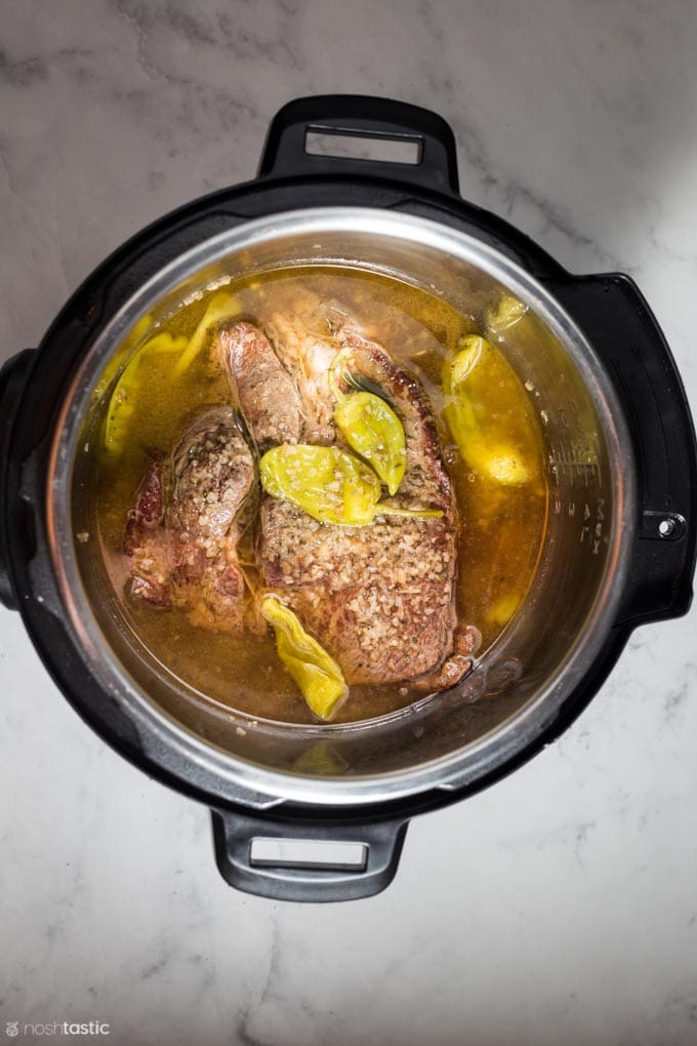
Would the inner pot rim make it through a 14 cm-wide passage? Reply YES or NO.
NO
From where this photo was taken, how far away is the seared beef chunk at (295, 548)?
around 55.2 cm
